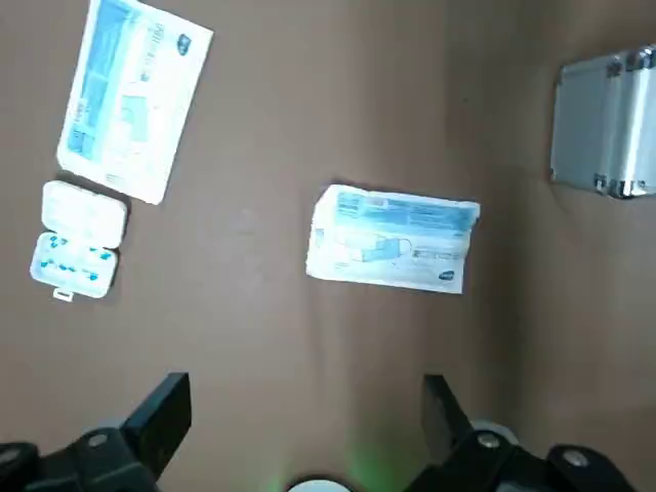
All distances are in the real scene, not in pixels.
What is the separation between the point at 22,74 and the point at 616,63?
730 mm

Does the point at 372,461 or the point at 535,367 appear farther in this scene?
the point at 372,461

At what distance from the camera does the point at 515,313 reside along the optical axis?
648 millimetres

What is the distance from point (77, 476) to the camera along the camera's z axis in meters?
0.083

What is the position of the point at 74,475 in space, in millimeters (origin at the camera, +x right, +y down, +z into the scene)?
(-55, 48, 84)

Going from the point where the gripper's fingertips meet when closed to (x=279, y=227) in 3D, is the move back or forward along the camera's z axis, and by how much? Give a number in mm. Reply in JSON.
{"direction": "forward", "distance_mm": 438}

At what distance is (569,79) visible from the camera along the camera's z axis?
51.9 cm

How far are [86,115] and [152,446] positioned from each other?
561mm

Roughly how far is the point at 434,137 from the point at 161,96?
0.379 metres

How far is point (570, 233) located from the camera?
613 mm

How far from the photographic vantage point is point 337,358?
2.165 ft

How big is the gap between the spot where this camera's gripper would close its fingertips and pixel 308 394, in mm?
557

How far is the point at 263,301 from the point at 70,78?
407 millimetres

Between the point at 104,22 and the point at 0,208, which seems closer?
the point at 104,22

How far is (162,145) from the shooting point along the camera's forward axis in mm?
550

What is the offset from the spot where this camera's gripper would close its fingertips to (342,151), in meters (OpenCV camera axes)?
(0.027, -0.194, 0.410)

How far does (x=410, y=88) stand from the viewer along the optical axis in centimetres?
54.3

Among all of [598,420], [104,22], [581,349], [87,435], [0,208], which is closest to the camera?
[87,435]

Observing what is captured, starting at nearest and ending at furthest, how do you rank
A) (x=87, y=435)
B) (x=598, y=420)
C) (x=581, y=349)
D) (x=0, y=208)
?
(x=87, y=435) < (x=0, y=208) < (x=581, y=349) < (x=598, y=420)

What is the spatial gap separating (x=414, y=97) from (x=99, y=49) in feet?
1.383

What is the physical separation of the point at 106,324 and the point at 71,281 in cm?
8.5

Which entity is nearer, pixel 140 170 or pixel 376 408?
pixel 140 170

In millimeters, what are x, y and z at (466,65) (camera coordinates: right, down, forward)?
(187, -254, 537)

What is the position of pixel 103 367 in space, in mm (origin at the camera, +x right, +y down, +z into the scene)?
(-374, 191, 651)

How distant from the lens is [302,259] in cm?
61.0

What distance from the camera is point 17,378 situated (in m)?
0.651

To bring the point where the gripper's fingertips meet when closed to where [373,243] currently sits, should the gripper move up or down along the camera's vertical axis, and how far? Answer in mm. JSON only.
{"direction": "up", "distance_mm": 63}
